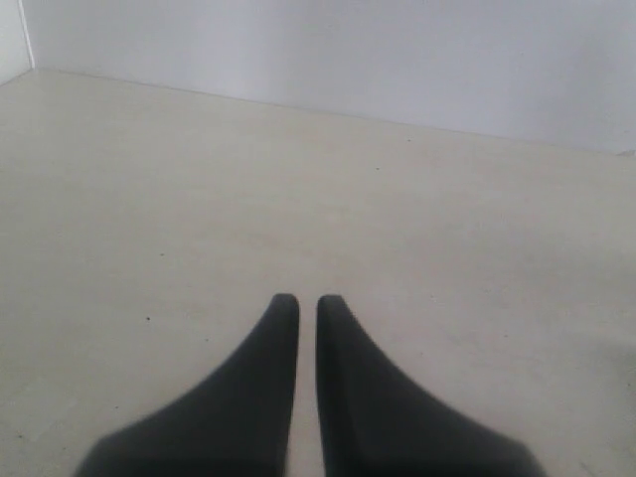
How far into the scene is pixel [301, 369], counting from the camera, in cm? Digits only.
32.2
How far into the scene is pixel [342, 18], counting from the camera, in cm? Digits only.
59.3
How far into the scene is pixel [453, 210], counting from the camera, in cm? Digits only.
50.0
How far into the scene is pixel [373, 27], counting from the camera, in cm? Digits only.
59.4
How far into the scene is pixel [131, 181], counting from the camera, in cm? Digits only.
48.8
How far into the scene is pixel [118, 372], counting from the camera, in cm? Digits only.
30.9
